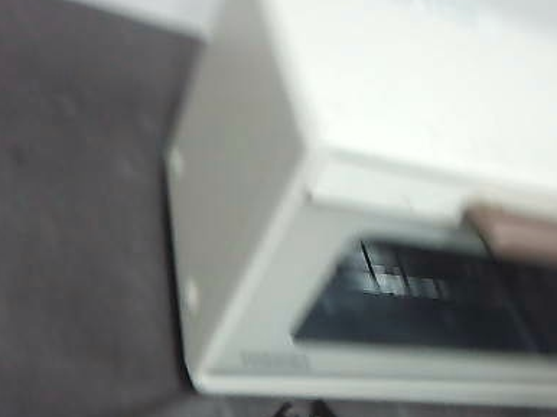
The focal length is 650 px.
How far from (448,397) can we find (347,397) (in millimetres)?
68

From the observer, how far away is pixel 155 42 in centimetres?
69.7

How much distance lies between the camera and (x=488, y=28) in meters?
0.42

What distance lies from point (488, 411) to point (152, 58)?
45.5cm

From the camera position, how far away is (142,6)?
28.69 inches

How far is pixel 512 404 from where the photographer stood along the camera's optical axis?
0.48 meters

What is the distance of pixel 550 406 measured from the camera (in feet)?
1.60

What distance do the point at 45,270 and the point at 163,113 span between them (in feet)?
0.74

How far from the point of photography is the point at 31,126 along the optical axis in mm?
523

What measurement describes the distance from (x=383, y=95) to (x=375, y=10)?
0.10m

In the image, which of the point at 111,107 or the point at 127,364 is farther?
the point at 111,107

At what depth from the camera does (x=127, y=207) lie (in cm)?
49.3

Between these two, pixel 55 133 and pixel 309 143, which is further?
pixel 55 133

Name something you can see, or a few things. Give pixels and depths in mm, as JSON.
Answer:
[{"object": "oven", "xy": [440, 221], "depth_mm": 294}]

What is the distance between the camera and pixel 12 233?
43.4cm

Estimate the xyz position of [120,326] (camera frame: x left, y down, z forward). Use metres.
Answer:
(0.098, 0.074, 0.408)

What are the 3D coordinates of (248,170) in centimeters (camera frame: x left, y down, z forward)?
(1.4, -1.8, 31.3)

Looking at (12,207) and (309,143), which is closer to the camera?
(309,143)
